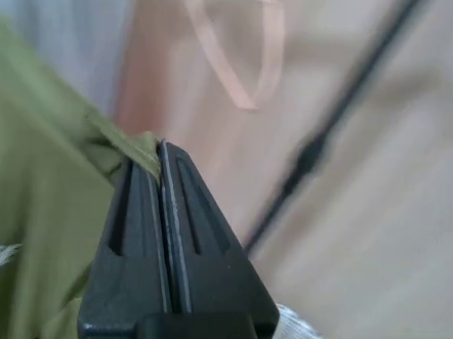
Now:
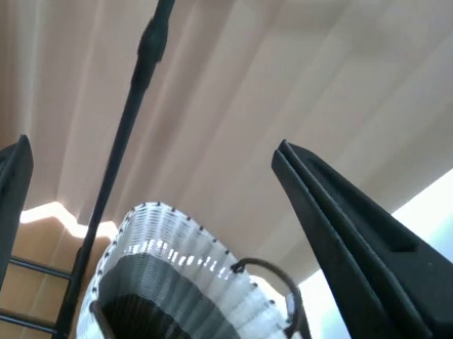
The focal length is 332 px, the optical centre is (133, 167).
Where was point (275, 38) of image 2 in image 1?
[446, 154]
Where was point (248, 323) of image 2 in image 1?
out of view
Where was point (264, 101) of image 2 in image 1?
[424, 218]
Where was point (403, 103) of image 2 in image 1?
out of view
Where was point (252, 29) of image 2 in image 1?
[416, 141]
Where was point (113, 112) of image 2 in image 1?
[242, 197]
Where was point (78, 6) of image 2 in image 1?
[227, 101]
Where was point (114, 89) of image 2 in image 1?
[247, 177]
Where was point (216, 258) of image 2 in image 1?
out of view
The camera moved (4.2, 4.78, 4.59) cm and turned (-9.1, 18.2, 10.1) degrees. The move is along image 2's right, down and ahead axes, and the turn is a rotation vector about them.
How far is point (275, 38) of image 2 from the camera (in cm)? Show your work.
In image 1: (446, 154)
Lens distortion: too large to triangulate
Depth ≈ 60.7 cm
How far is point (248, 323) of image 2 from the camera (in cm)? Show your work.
In image 1: out of view, so can't triangulate
Depth ≈ 59.5 cm
